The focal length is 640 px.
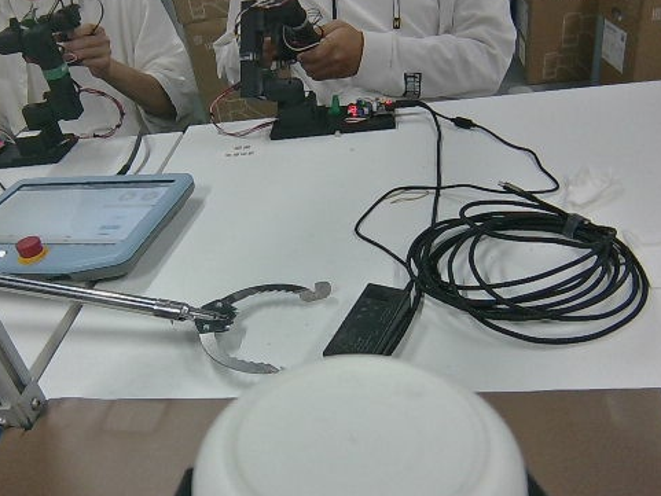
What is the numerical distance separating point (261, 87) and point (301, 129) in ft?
0.297

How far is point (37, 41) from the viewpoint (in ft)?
3.234

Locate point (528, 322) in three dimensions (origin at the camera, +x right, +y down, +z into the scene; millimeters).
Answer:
(186, 70, 608)

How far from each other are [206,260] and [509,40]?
834mm

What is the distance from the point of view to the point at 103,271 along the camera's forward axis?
0.728 m

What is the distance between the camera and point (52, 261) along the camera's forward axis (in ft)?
2.424

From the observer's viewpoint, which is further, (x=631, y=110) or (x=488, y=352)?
(x=631, y=110)

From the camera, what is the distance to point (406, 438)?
0.366 feet

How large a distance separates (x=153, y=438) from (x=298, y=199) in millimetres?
461

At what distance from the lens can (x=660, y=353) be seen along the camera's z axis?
559 mm

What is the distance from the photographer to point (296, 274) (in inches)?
28.30

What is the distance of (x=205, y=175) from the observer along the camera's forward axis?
948 mm

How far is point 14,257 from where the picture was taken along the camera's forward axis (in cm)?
75.4

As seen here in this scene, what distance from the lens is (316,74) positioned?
114.4cm

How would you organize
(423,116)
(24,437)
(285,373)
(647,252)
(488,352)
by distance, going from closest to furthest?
1. (285,373)
2. (24,437)
3. (488,352)
4. (647,252)
5. (423,116)

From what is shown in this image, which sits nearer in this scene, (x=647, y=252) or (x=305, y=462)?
(x=305, y=462)

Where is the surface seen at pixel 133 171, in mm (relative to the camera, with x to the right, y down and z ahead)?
(-308, -121, 994)

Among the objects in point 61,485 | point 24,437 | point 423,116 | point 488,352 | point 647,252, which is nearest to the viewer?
point 61,485

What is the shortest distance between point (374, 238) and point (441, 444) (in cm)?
64.9

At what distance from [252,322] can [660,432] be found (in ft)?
1.265

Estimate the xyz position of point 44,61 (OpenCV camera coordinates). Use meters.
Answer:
(-0.452, -0.296, 1.003)

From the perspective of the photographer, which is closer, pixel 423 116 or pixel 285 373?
pixel 285 373

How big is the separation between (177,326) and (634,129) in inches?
26.05
